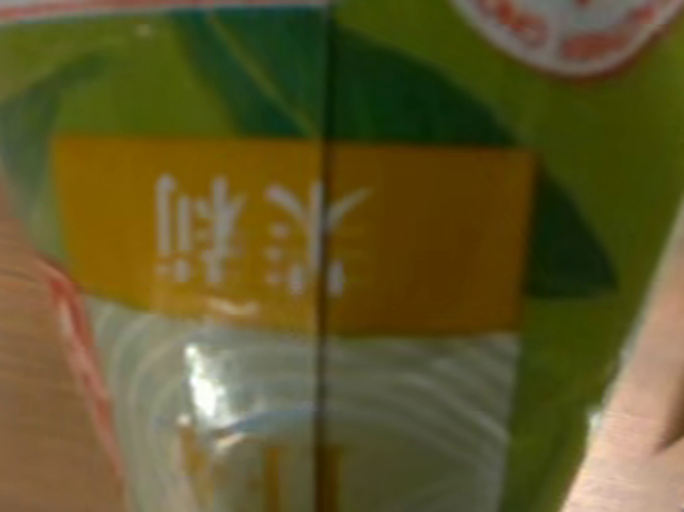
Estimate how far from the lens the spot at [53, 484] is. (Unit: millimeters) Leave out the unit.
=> 267
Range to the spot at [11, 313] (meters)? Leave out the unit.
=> 0.233
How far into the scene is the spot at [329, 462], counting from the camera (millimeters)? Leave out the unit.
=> 62
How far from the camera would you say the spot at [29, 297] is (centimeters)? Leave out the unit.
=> 23.1
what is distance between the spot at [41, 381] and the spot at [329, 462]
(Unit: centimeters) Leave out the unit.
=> 21.8
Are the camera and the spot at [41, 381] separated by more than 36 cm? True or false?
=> false
